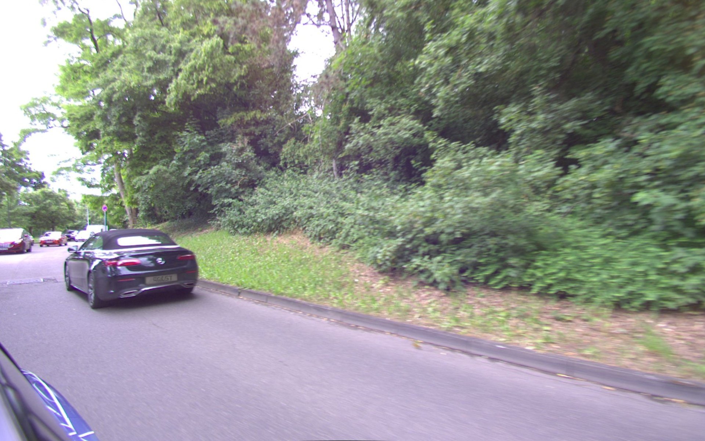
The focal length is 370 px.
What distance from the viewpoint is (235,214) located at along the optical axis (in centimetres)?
1409

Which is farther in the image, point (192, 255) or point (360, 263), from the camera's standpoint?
point (360, 263)

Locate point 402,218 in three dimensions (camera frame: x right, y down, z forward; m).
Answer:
(1.00, -0.01, 6.67)

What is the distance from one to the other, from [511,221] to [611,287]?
1.55 m

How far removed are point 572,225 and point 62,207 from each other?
71.5 metres

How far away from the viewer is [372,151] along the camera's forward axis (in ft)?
36.4

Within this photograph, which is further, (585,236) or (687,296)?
(585,236)

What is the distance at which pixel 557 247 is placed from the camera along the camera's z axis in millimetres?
5473

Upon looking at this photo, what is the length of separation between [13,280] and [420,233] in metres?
11.7

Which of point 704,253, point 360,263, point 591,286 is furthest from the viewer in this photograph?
point 360,263

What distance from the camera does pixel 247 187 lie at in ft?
48.4

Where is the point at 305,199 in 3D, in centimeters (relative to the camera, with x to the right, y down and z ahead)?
(-129, -61, 1142)

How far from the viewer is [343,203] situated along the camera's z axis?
8.73 metres

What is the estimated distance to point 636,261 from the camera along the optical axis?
4417mm

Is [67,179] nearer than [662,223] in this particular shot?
No

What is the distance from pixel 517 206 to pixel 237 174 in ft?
37.1

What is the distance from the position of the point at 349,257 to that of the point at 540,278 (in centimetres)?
396

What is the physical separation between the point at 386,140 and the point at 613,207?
5.14 meters

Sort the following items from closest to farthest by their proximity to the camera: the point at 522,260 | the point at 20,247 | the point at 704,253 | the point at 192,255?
1. the point at 704,253
2. the point at 522,260
3. the point at 192,255
4. the point at 20,247

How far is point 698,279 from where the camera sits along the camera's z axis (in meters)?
3.94

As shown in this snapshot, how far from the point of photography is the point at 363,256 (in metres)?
7.82

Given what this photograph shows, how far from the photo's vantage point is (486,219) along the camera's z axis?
595 centimetres

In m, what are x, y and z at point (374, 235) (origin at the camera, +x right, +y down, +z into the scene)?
(0.60, 0.35, 7.91)
